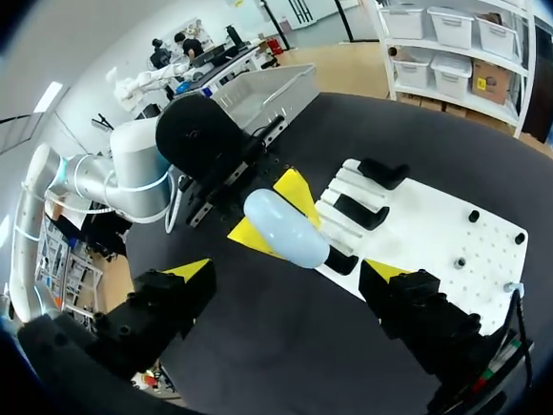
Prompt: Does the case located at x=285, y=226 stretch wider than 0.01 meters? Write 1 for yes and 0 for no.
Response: 1

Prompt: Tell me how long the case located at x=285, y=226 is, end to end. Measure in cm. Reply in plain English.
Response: End to end, the case located at x=285, y=226 spans about 5.7 centimeters.

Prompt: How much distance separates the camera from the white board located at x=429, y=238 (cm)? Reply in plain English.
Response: The white board located at x=429, y=238 appears at a camera distance of 18.2 centimeters.

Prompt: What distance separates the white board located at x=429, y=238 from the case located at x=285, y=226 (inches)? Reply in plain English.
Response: A straight line from the white board located at x=429, y=238 to the case located at x=285, y=226 would be 7.0 inches long.

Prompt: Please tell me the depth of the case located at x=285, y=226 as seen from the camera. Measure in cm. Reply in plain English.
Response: From the viewpoint of this photo, the case located at x=285, y=226 is 9.9 centimeters away.

